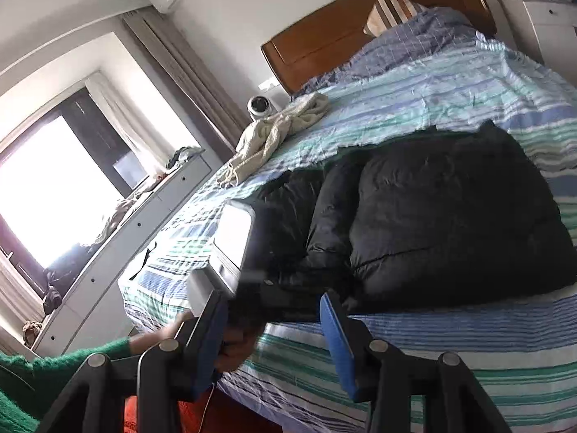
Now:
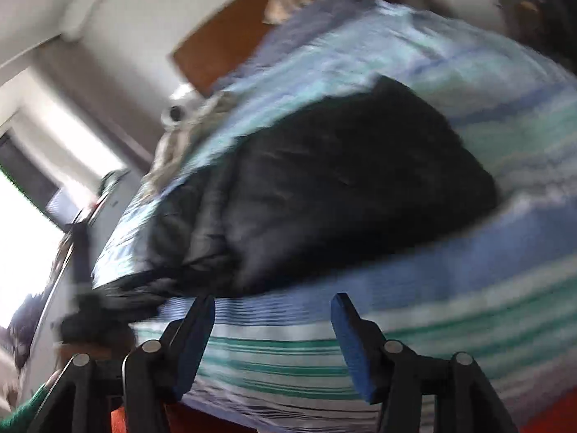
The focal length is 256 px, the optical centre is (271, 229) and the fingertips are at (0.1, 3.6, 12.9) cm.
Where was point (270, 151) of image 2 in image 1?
[389, 175]
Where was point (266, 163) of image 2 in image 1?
[385, 186]
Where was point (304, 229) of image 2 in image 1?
[424, 267]
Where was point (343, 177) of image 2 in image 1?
[463, 224]
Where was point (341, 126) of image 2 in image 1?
[460, 169]
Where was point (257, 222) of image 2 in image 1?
[377, 249]
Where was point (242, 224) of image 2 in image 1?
[362, 247]
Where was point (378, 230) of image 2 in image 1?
[483, 278]
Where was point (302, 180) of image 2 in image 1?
[422, 216]
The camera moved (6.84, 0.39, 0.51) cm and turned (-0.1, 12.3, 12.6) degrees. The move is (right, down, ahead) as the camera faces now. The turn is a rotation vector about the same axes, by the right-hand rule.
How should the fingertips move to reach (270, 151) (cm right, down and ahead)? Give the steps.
Match in image 1: (389, 175)
Lens distortion: too large to triangulate
Depth ≈ 32.2 cm
Right of the camera ≈ -0.1 cm
Down from the camera ≈ -10.2 cm
Offset = (right, down, depth) - fingertips = (-0.1, -10.2, 32.2) - (0.1, 3.6, 12.9) = (-0.2, -13.8, 19.3) cm
If I closed now, would that point be between the fingertips? no
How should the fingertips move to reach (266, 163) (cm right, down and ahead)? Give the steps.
Match in image 1: (385, 186)
Lens distortion: too large to triangulate
Depth ≈ 31.3 cm
Right of the camera ≈ -0.6 cm
Down from the camera ≈ -8.3 cm
Offset = (right, down, depth) - fingertips = (-0.6, -8.3, 31.3) - (0.1, 3.6, 12.9) = (-0.7, -11.9, 18.4) cm
If I closed now, would that point be between the fingertips? no
